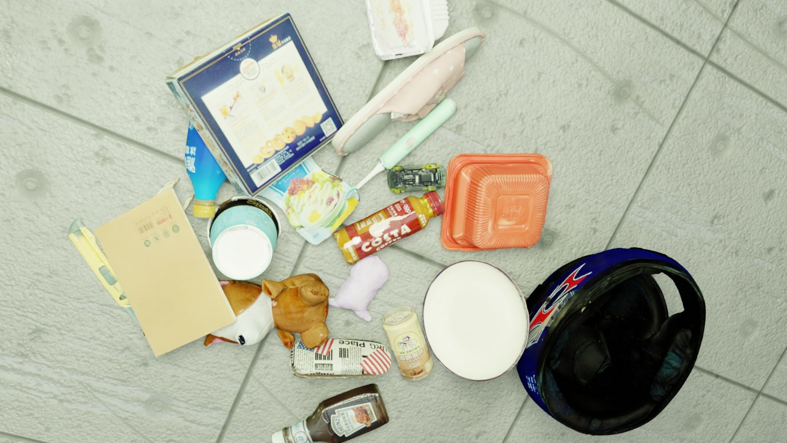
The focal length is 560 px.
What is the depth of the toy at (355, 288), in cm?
91.0
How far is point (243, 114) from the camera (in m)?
0.74
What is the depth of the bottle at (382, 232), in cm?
88.4
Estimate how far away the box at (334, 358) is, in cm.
91.0
